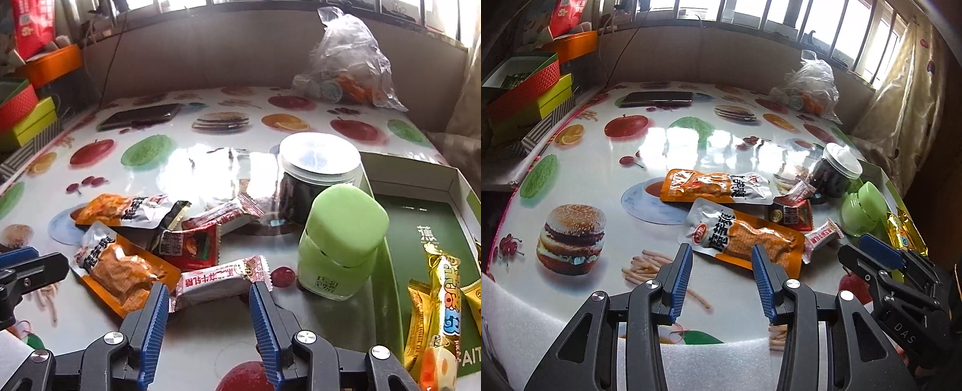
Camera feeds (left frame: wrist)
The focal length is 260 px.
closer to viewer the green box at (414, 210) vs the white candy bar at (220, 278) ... The white candy bar
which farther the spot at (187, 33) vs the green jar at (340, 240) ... The spot at (187, 33)
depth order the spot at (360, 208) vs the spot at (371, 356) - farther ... The spot at (360, 208)
